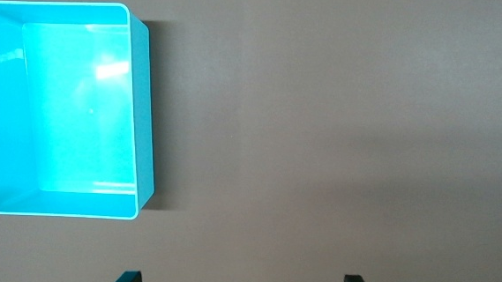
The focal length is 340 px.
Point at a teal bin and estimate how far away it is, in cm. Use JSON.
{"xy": [66, 125], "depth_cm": 61.6}
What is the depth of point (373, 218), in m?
0.631
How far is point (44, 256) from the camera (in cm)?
66.6
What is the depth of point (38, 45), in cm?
59.0
